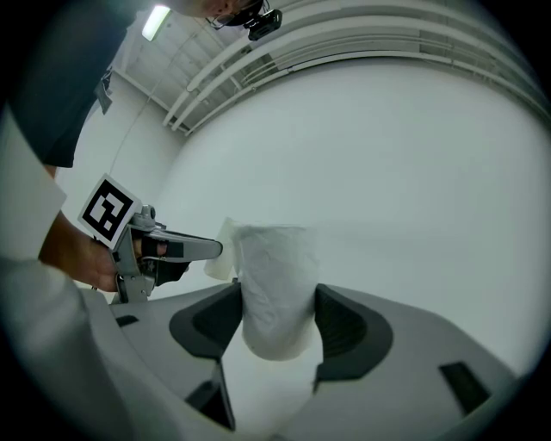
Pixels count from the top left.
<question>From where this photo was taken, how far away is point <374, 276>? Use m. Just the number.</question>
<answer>0.22</answer>
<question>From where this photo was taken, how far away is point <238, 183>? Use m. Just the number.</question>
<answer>0.55</answer>
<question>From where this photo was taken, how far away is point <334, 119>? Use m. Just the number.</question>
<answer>0.42</answer>
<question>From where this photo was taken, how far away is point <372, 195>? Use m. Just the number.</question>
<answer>0.28</answer>
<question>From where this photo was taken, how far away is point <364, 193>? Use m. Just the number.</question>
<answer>0.29</answer>
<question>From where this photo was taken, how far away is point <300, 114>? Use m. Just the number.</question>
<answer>0.53</answer>
